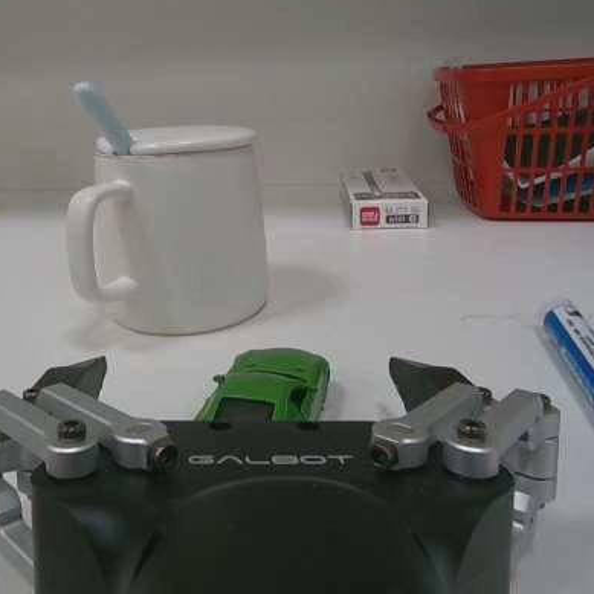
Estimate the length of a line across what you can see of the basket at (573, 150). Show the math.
Real size ≈ 11.9 cm
Edge pixels: (570, 60), (577, 219)
Size in the image = sqrt((577 - 570)^2 + (219 - 60)^2) = 159 px
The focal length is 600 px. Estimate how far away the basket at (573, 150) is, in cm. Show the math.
Depth = focal length * real size / size in the image = 600 * 11.9 / 159 = 44.9 cm
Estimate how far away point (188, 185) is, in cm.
27.5
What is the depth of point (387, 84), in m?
0.59
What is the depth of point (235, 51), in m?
0.60
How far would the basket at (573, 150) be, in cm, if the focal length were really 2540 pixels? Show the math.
Depth = focal length * real size / size in the image = 2540 * 11.9 / 159 = 190.1 cm
